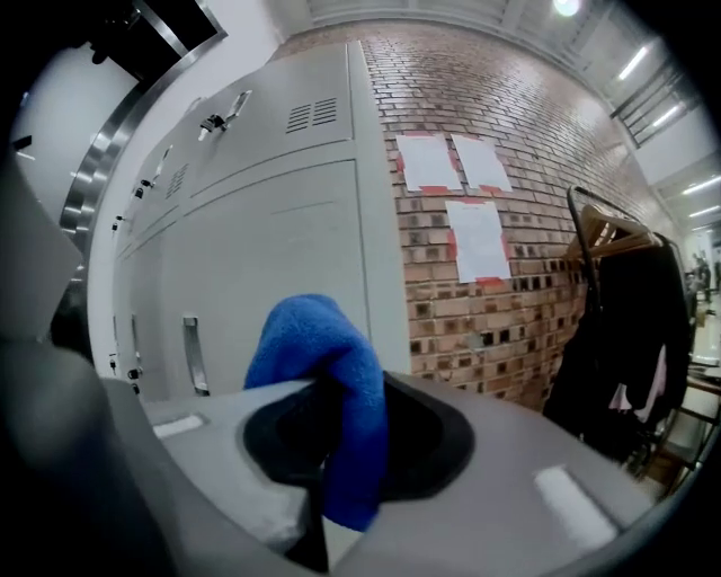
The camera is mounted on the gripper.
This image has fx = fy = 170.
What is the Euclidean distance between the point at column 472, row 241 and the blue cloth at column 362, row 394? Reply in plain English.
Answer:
Around 622mm.
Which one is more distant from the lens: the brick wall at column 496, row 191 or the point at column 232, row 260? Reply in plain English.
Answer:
the brick wall at column 496, row 191
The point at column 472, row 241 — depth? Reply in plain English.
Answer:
It's about 522mm away.
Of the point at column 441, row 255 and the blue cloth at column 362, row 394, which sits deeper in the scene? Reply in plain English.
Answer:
The point at column 441, row 255 lies farther out.
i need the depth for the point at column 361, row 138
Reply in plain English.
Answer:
Roughly 145mm.
